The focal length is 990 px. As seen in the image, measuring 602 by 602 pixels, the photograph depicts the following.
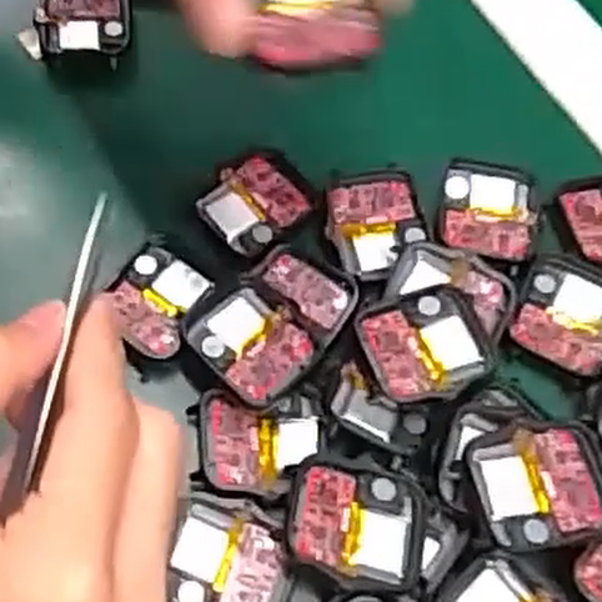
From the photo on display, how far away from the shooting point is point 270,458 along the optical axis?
12.98 inches

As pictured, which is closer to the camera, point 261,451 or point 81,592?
point 81,592

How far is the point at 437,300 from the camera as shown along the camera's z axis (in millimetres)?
348

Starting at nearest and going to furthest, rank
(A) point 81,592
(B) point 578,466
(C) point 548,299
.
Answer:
(A) point 81,592 < (B) point 578,466 < (C) point 548,299

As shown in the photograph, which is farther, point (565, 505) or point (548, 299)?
point (548, 299)

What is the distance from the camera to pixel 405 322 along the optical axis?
344mm

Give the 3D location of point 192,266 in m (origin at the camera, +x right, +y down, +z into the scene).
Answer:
(-0.039, -0.012, 0.354)

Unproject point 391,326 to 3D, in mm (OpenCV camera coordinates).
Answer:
(31, 8, 343)

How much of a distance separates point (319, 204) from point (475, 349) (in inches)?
3.03

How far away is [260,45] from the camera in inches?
9.79

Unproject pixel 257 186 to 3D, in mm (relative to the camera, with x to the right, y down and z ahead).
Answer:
(-16, -43, 372)

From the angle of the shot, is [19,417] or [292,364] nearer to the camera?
[19,417]

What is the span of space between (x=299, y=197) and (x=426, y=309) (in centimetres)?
6.5

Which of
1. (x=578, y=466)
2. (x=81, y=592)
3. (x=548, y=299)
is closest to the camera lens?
(x=81, y=592)

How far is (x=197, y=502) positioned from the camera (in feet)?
1.045

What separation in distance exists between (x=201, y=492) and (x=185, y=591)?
0.031 meters

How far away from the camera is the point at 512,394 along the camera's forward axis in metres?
0.348

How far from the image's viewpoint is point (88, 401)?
0.261m

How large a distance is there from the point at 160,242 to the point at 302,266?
0.053 metres

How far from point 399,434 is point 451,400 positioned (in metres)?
0.020

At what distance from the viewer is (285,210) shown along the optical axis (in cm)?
36.9

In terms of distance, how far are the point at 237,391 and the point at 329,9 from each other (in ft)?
0.426

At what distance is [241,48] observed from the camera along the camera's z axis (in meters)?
0.249
